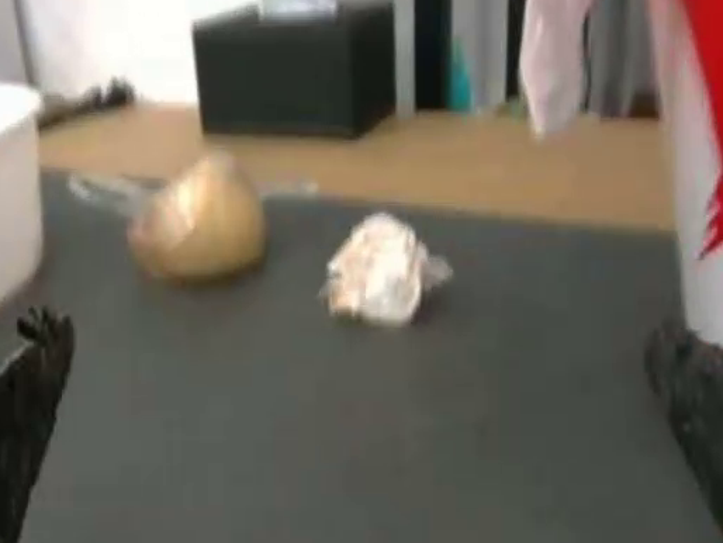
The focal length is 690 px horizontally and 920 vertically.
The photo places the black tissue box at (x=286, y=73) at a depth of 73.9 cm.
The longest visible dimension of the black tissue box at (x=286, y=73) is 22.7 cm.
